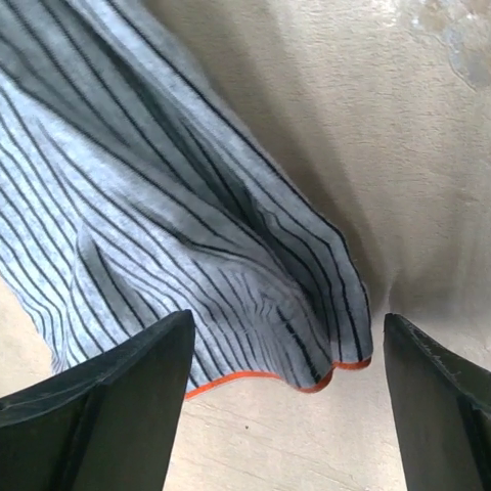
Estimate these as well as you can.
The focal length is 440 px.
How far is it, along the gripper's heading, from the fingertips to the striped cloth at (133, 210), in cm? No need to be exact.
Approximately 2 cm.
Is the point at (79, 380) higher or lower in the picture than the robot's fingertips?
Lower.
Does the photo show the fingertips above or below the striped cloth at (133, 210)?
Below.
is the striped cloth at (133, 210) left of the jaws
Yep
